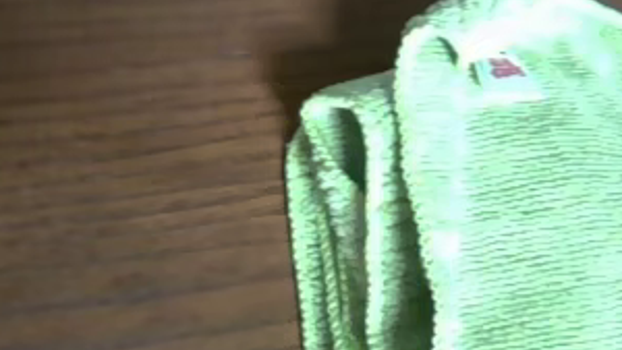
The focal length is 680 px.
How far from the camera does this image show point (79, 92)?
7.01 inches

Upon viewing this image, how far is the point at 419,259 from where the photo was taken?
0.586 ft

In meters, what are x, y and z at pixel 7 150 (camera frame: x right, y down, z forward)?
(-0.079, -0.007, 0.167)

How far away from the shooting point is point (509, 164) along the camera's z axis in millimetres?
190

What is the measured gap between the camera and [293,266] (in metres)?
0.20

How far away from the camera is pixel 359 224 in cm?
18.2

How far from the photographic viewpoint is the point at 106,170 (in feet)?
0.59

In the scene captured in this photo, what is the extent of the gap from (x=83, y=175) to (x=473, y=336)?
11.0 centimetres

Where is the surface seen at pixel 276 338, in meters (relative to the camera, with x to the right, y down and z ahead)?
(-0.010, 0.049, 0.197)

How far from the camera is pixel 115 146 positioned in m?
0.18

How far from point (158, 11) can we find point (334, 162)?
0.219 feet

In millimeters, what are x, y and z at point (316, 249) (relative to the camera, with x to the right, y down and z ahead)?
(1, 22, 201)

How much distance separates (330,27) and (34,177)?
0.338ft

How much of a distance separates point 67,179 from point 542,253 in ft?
0.42

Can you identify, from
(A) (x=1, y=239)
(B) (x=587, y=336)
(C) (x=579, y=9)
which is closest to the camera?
(A) (x=1, y=239)

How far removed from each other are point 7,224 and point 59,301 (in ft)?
0.08

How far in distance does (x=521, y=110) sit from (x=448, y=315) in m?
0.07

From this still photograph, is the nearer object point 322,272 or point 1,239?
point 1,239

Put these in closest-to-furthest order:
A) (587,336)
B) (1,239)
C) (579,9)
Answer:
(1,239) → (587,336) → (579,9)

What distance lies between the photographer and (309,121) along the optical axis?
0.585 feet

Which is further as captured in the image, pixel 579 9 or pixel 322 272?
pixel 579 9

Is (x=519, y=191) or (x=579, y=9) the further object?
(x=579, y=9)

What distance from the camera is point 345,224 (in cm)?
18.5
